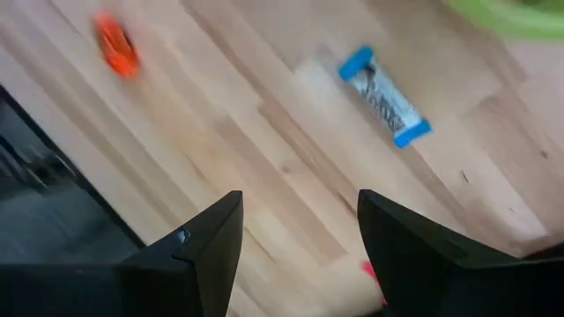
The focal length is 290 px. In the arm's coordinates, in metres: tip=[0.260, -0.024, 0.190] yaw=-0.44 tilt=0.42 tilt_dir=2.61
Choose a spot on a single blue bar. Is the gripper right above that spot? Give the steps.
Single blue bar: pixel (385, 98)
Spot straight below the gripper: (371, 119)
Offset right in the picture ~ 0.012 m
Offset up in the picture ~ 0.022 m
Picture right, in the arm's axes = (cos(yaw), sin(yaw)) = (cos(-0.44), sin(-0.44)) = (0.905, -0.426)
Picture up, in the arm's axes = (-sin(yaw), cos(yaw)) = (0.426, 0.905)
Move = offset right * picture right + offset up * picture up = 0.012 * (0.905, -0.426) + 0.022 * (0.426, 0.905) = (0.020, 0.015) m
Goal = tip + move = (0.260, -0.024) + (0.020, 0.015) = (0.280, -0.009) m
Distance to move = sqrt(0.020**2 + 0.015**2) = 0.025 m
Lined up (within 0.02 m)? 0.025 >= 0.02, so no
